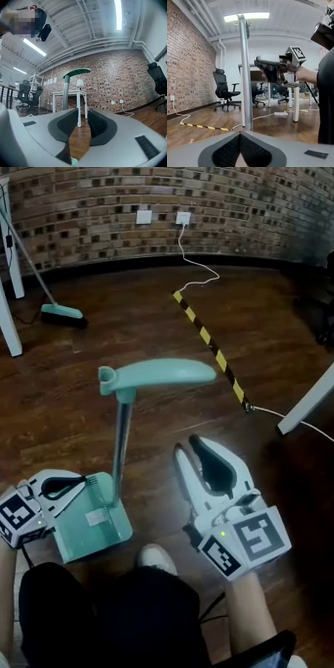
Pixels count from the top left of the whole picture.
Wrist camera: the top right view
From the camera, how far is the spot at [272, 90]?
340cm
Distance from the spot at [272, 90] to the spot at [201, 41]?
336cm
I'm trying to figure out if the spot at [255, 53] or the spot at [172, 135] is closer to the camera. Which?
The spot at [172, 135]
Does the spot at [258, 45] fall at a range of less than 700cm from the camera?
Yes
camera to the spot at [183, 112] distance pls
105cm
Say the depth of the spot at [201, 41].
188cm
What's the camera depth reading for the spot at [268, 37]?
252cm
